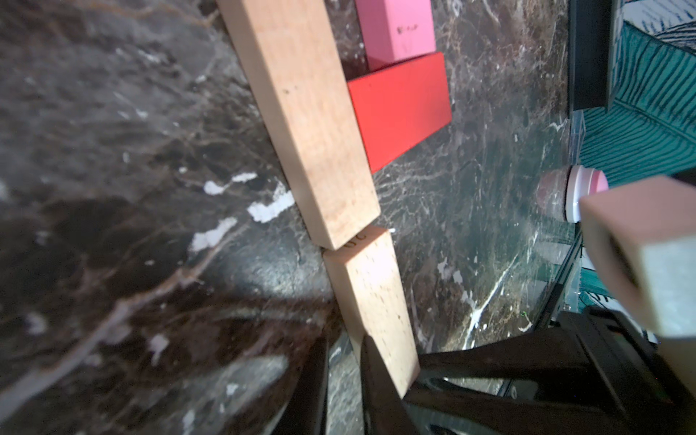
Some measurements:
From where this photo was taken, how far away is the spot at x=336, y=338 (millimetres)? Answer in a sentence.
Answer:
From where the picture was taken, the spot at x=336, y=338 is about 103mm away.
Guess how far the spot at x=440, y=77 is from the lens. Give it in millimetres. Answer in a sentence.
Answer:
The spot at x=440, y=77 has a depth from the camera of 110mm.
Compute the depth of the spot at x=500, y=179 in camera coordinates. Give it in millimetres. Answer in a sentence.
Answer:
The z-distance from the camera to the spot at x=500, y=179 is 205mm.
